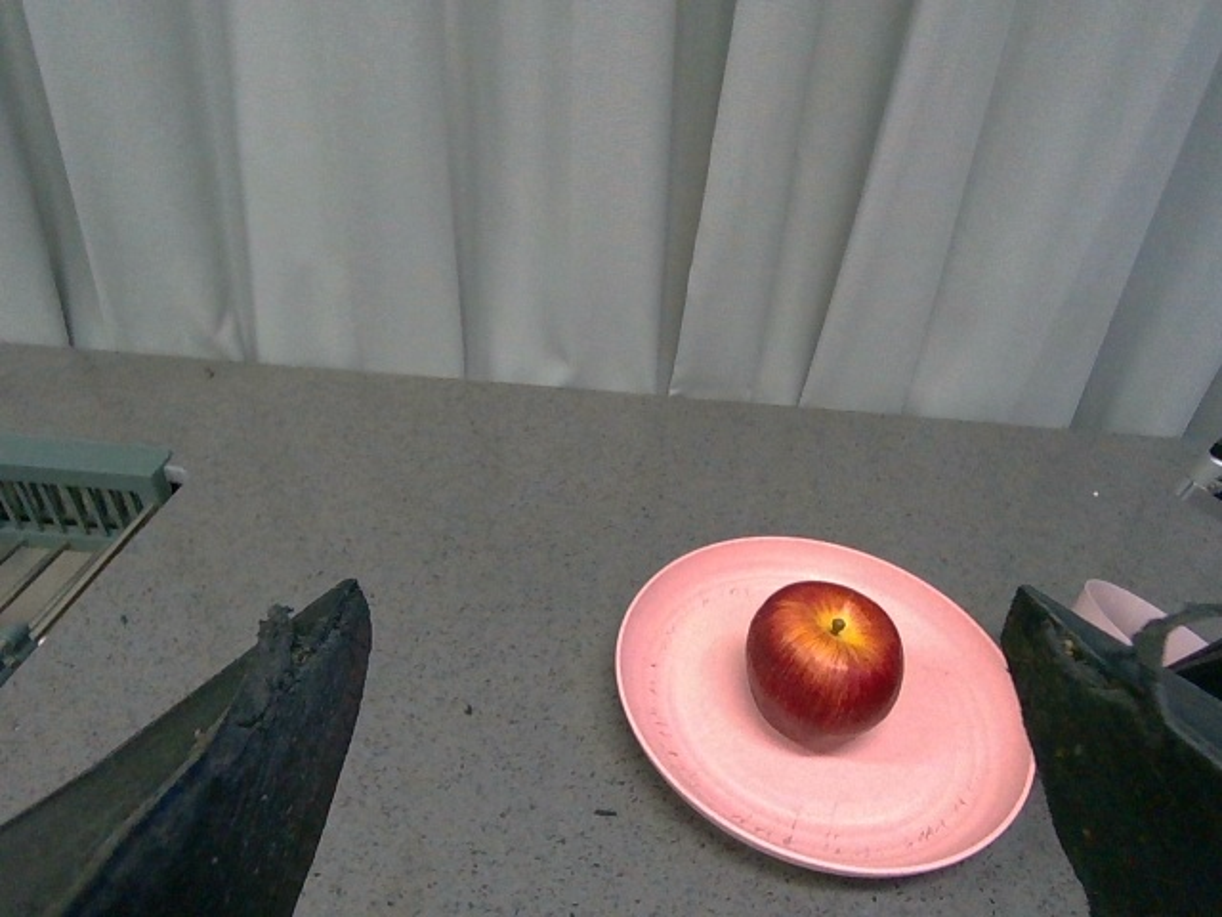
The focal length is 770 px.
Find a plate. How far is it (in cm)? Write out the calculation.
Location: (923, 791)
Opposite edges: (628, 608), (1021, 805)
Size in pixels = sqrt((1021 - 628)^2 + (805 - 608)^2) = 440 px
Physical size ≈ 22.0 cm
Depth = focal length * physical size / size in pixels = 770 * 22.0 / 440 = 38.5 cm
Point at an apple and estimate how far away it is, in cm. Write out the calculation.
Location: (825, 650)
Opposite edges: (823, 581), (823, 747)
Size in pixels = 747 - 581 = 166 px
Physical size ≈ 8.3 cm
Depth = focal length * physical size / size in pixels = 770 * 8.3 / 166 = 38.5 cm
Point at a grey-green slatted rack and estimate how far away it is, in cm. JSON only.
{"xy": [79, 497], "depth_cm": 59.0}
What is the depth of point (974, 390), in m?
0.718
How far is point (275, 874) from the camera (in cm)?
7.8
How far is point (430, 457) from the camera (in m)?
0.621
